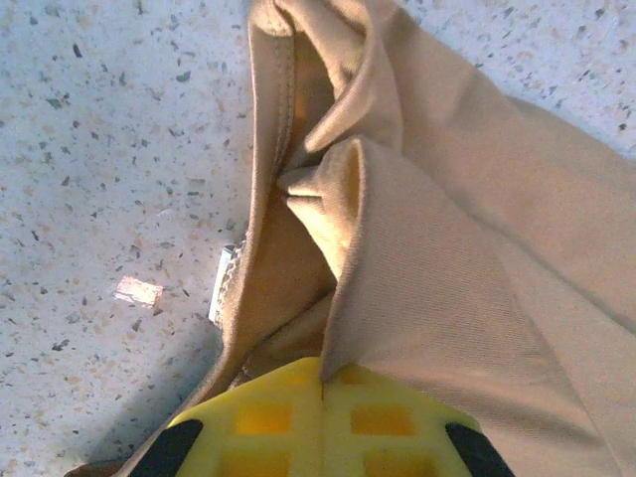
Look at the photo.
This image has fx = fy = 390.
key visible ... No
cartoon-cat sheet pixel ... Cartoon-cat sheet not found
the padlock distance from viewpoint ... No padlock visible
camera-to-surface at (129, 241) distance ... 5 inches
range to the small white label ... 5 inches
